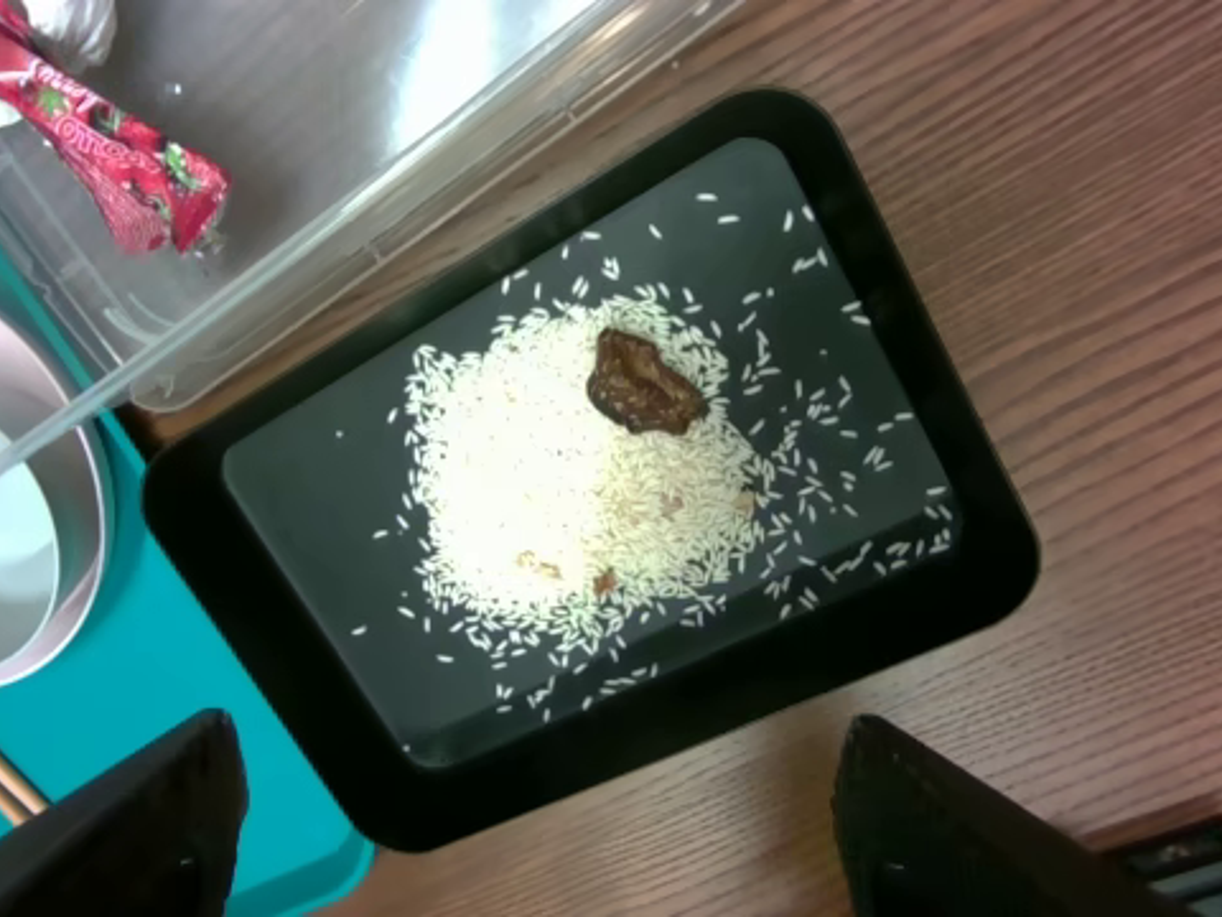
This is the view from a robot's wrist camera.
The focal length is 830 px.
Question: For grasp planning purposes, which is wider in reality, the brown scrap or the black tray near column 925, row 551?
[a] the brown scrap [b] the black tray
Answer: [b] the black tray

Question: In the wrist camera's frame, what's the left/right, up/down and forward/back translation from the brown scrap near column 647, row 378 to the black tray near column 925, row 551?
[a] right 104 mm, up 62 mm, forward 19 mm [b] left 104 mm, down 62 mm, forward 19 mm [c] right 104 mm, down 62 mm, forward 19 mm [d] left 104 mm, up 62 mm, forward 19 mm
Answer: [c] right 104 mm, down 62 mm, forward 19 mm

